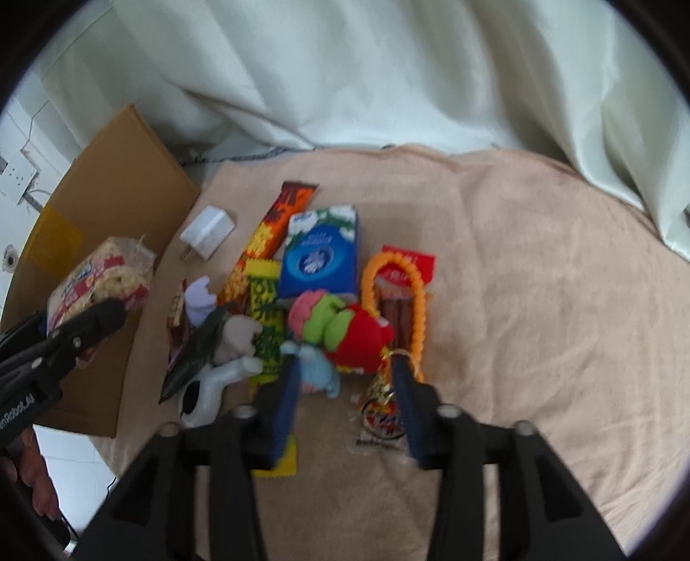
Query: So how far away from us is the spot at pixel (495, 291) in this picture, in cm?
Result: 13.8 cm
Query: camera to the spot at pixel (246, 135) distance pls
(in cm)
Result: 28.3 cm
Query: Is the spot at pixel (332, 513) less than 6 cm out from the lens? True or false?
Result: false
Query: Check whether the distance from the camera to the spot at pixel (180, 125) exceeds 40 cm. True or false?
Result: false
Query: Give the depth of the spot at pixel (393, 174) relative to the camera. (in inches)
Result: 7.6 in
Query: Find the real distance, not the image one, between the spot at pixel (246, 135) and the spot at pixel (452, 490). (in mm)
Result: 377 mm
